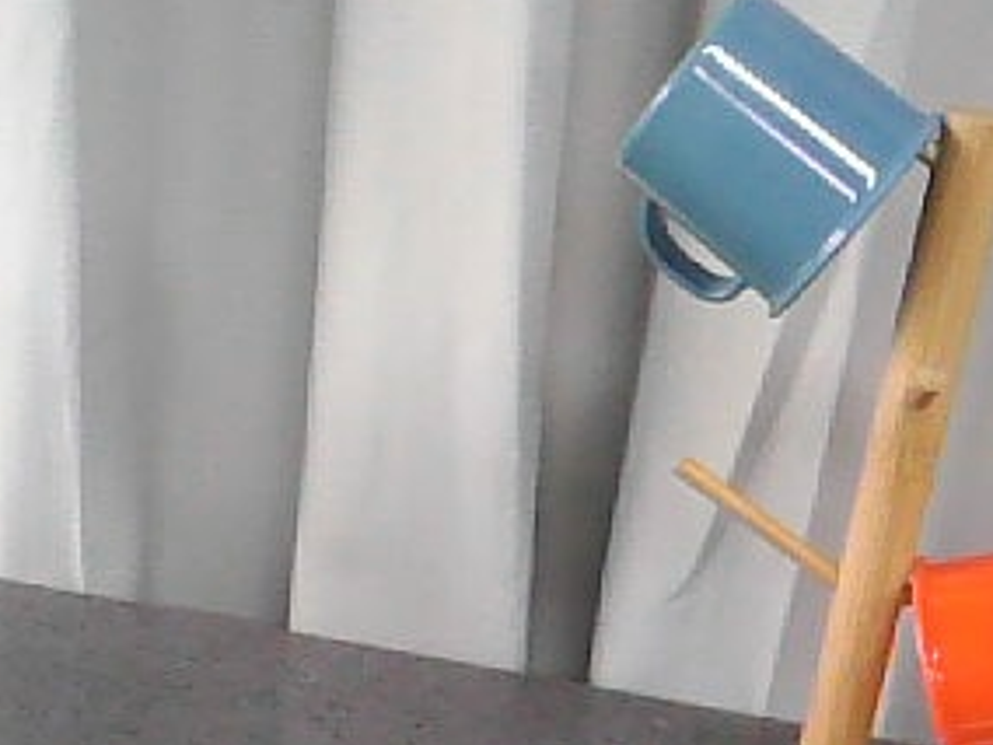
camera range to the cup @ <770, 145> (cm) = 47.1
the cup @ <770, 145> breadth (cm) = 6.6
